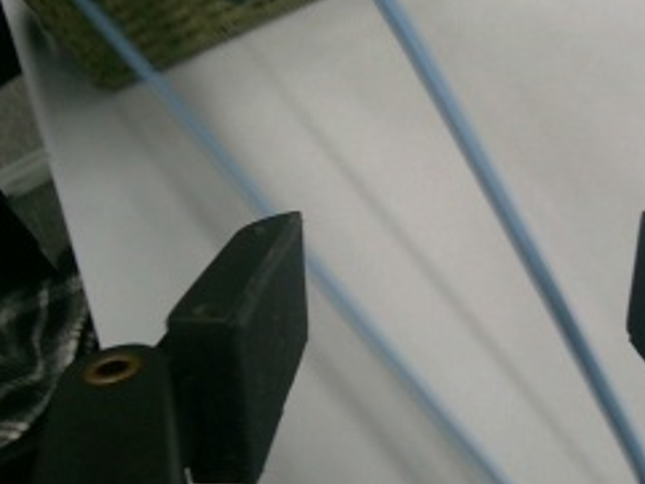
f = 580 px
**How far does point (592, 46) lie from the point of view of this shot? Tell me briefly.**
The depth is 0.31 m.

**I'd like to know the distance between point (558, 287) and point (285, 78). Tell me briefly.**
Somewhere around 0.20 m.

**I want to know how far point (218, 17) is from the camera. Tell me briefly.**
Somewhere near 0.37 m.

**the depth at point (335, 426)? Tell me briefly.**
Roughly 0.25 m from the viewpoint.

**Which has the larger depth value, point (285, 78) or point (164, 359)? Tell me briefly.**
Point (285, 78) sits farther back.

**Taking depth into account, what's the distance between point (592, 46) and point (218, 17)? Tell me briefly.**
About 0.22 m.

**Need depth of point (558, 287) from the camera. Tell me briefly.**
0.25 m from the camera.

